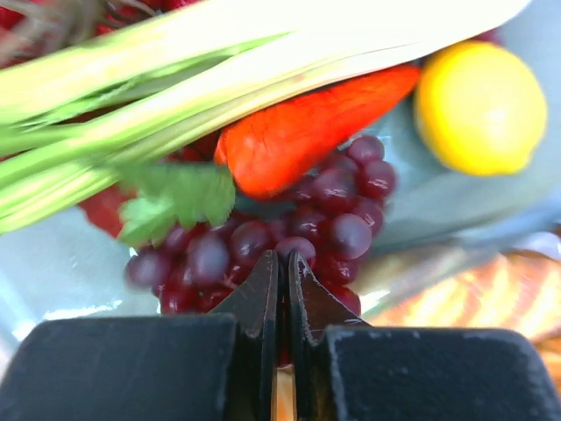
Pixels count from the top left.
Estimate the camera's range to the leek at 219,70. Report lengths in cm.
13.7 cm
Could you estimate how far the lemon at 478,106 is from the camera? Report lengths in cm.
19.2 cm
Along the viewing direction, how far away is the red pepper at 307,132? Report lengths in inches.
6.7 in
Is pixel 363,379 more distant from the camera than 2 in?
no
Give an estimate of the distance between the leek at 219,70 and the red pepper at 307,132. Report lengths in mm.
52 mm
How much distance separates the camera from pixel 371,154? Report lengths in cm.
18.7 cm
